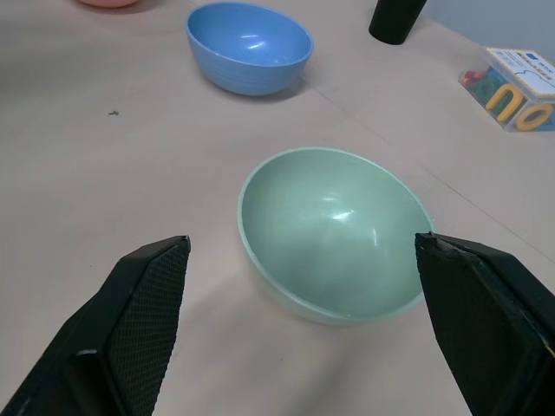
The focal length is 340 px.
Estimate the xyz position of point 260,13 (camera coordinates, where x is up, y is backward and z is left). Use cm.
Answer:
(22.1, -38.5, 1.4)

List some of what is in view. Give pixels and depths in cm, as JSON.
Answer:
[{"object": "green bowl", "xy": [334, 232], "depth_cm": 27.2}]

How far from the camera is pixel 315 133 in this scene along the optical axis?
0.359 metres

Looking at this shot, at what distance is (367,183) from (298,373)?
14.6 centimetres

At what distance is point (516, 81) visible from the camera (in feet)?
1.390

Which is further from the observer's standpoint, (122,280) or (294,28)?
(294,28)

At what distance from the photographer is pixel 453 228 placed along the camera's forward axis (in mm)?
312

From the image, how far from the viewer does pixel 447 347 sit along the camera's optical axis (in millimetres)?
81

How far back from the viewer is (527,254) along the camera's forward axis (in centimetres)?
31.1

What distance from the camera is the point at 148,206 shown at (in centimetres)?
26.2

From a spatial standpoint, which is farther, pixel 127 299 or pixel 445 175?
pixel 445 175

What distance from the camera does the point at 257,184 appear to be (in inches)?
9.58

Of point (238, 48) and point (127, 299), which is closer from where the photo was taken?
point (127, 299)

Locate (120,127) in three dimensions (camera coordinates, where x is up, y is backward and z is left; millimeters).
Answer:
(72, -307, 138)

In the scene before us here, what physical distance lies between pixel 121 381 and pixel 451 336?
2.81 inches

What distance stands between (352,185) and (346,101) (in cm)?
17.6

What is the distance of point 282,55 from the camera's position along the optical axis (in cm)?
40.1

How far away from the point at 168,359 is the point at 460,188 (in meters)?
0.351
